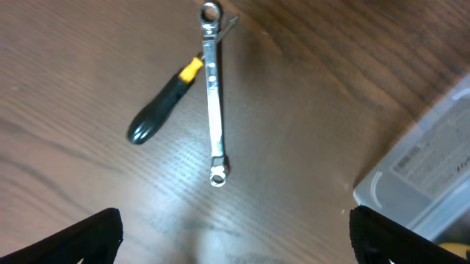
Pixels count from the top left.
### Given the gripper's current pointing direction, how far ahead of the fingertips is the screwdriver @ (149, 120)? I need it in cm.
13.2 cm forward.

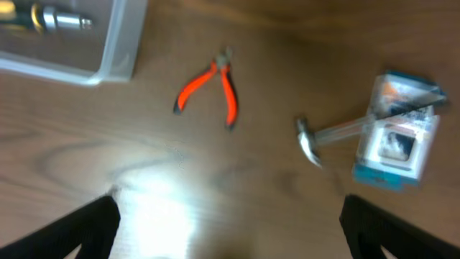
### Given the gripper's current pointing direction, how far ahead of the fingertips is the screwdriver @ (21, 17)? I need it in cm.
23.3 cm forward.

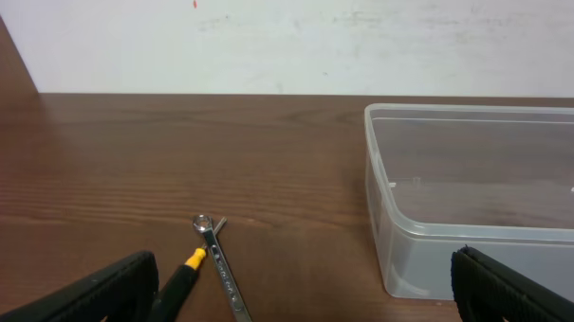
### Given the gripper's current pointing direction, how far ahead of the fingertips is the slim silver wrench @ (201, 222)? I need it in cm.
19.7 cm forward.

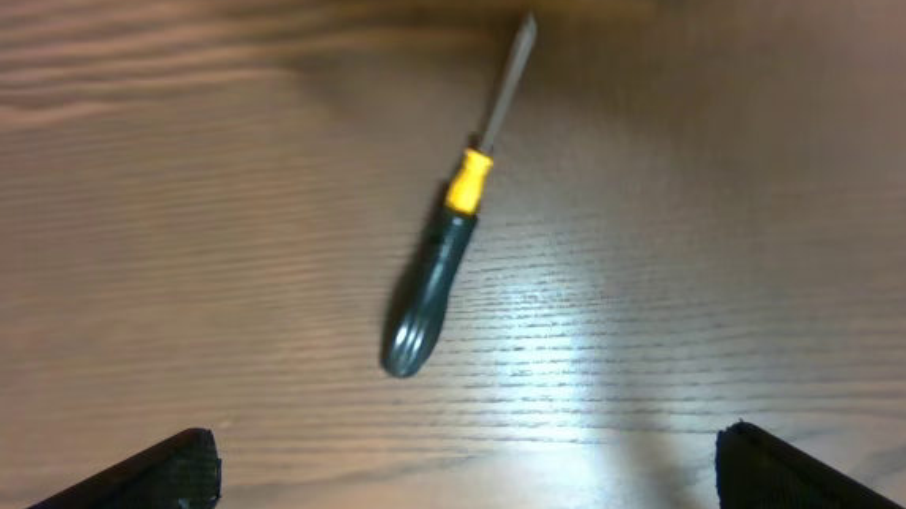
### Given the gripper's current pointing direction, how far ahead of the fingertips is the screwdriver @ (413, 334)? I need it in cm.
11.1 cm forward.

